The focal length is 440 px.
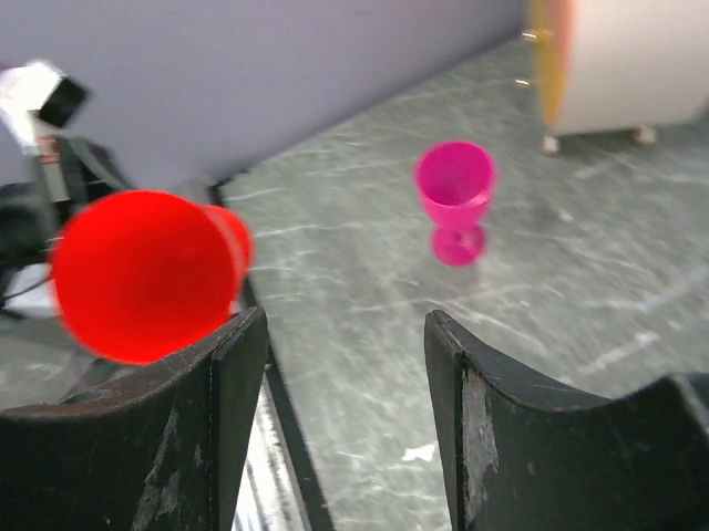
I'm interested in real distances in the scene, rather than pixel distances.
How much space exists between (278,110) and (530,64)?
0.412 meters

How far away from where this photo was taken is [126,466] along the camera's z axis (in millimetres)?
61

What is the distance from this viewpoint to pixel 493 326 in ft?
1.785

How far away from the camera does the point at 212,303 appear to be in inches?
8.97

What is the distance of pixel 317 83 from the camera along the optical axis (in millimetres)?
686

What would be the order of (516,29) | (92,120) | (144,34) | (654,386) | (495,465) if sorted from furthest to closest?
(516,29) → (92,120) → (144,34) → (495,465) → (654,386)

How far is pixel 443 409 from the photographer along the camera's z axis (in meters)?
0.113

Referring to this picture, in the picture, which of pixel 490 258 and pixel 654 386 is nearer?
pixel 654 386

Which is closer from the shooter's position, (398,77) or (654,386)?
(654,386)

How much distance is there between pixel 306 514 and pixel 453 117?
59.4cm

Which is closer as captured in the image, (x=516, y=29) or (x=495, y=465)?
(x=495, y=465)

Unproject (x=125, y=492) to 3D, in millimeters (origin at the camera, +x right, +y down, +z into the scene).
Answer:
(-35, 34, 63)

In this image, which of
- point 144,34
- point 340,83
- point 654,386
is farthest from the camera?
point 340,83

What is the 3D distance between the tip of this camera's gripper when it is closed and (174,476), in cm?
8.2

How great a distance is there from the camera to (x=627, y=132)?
61.0 centimetres

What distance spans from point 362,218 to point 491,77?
31.8 centimetres

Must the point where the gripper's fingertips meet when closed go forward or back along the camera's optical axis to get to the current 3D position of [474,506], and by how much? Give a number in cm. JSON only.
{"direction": "back", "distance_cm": 6.4}

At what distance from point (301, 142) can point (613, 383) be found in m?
0.596

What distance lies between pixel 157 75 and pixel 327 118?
0.277 m

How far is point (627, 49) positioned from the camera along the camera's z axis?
0.432 m

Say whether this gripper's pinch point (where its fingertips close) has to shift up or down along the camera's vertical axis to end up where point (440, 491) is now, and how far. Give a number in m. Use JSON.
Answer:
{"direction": "down", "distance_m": 0.240}

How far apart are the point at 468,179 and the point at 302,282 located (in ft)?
0.895

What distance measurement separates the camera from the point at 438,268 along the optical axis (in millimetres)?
591

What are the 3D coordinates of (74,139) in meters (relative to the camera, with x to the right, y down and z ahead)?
(-0.218, -0.093, 0.326)

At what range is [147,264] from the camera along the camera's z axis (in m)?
0.224

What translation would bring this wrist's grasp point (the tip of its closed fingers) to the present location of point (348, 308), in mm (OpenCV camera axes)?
(-17, 46, 448)

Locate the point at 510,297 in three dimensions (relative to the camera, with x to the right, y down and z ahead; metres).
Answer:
(0.188, 0.044, 0.555)
